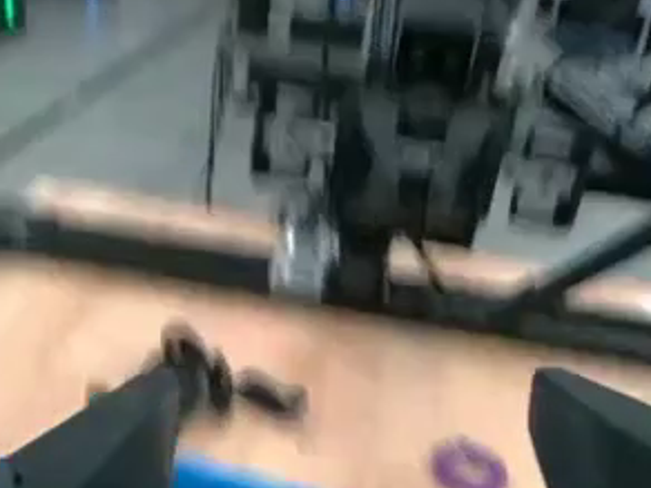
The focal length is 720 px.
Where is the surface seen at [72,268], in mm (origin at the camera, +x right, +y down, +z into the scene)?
(-244, 24, 682)

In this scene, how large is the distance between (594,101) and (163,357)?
87.5 cm

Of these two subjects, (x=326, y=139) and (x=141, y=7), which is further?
(x=141, y=7)

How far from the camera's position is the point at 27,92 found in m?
3.617

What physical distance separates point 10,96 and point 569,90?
3.104 metres

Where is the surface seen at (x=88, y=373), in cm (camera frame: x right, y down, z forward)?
(-18.6, 10.1, 55.2)

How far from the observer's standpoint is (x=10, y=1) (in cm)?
441.5

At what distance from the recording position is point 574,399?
95 millimetres

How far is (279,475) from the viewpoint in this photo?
0.488 m

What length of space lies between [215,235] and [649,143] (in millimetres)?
619

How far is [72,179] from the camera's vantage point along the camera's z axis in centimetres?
282.6

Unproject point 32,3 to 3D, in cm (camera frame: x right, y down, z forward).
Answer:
(-212.7, -174.3, 516.3)

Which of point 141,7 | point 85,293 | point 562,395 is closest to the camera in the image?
point 562,395

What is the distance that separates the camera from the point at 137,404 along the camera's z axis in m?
0.089

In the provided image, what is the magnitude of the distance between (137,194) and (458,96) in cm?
252.5

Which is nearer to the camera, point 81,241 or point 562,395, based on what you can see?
point 562,395

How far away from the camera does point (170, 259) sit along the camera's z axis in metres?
0.707

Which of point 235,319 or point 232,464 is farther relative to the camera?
point 235,319

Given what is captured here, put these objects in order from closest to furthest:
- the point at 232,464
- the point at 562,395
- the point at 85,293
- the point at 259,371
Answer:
1. the point at 562,395
2. the point at 232,464
3. the point at 259,371
4. the point at 85,293

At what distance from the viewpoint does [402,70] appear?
1.324 ft

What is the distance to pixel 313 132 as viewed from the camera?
1.358 feet

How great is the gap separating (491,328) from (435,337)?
0.055 metres

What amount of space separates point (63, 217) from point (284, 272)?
0.246m
